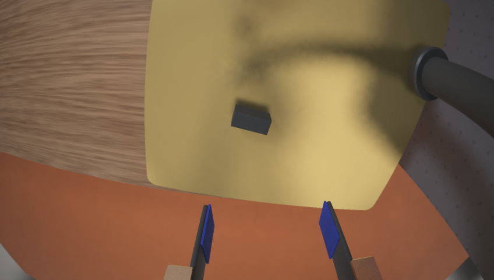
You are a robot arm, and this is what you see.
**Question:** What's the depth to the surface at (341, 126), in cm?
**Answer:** It's 32.2 centimetres away.

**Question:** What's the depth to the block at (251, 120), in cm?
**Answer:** It's 28.4 centimetres away.

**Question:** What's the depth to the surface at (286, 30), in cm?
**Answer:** It's 25.9 centimetres away.

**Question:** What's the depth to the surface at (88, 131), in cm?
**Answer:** It's 32.3 centimetres away.

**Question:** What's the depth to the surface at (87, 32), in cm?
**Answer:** It's 24.7 centimetres away.

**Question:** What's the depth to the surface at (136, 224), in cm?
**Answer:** It's 148.1 centimetres away.

